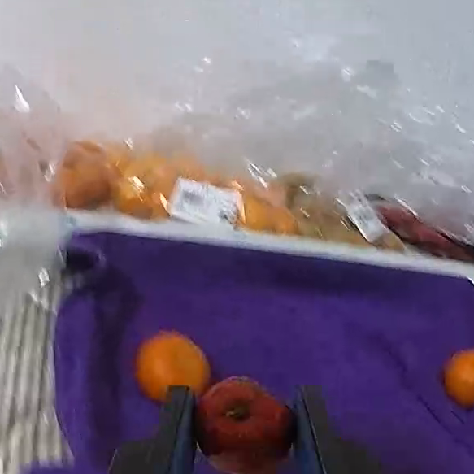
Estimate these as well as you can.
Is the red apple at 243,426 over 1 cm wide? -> yes
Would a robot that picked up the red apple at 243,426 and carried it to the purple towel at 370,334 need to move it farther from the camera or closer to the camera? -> farther
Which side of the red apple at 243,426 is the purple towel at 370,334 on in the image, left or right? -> right
